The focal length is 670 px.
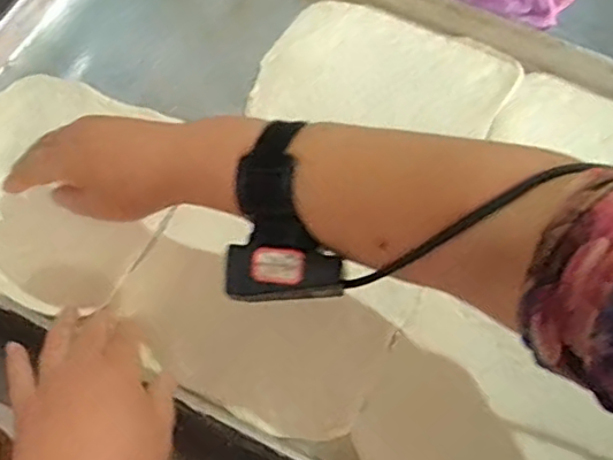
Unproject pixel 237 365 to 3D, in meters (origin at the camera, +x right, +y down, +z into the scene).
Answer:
(-0.048, 0.094, 0.459)

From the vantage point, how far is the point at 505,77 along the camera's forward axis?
584mm

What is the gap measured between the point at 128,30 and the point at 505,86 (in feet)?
1.101

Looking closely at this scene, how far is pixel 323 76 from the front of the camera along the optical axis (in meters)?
0.572

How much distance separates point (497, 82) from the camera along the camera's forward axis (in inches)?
22.96

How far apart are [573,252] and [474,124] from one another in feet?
0.951

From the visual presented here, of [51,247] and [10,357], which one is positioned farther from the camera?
[51,247]

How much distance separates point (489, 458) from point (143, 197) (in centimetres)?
28.0

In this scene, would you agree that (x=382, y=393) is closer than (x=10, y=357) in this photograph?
No

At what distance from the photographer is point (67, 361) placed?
0.374 meters

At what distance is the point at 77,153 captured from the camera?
1.331 ft

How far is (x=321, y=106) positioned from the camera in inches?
22.08

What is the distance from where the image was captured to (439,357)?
1.530 feet

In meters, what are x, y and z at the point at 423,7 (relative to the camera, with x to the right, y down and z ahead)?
(0.098, -0.189, 0.596)

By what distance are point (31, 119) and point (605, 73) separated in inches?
18.31

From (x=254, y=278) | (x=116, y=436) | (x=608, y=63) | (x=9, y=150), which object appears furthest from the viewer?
(x=608, y=63)

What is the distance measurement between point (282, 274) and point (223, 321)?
104 millimetres

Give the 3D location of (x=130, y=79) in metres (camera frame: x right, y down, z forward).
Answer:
(-0.155, -0.131, 0.590)

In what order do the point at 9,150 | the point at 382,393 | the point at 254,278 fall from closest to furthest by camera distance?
the point at 254,278 < the point at 382,393 < the point at 9,150

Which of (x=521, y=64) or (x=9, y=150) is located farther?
(x=521, y=64)

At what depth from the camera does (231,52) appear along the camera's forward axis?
603 mm

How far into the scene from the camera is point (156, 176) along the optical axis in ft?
1.295

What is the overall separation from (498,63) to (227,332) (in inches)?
12.87
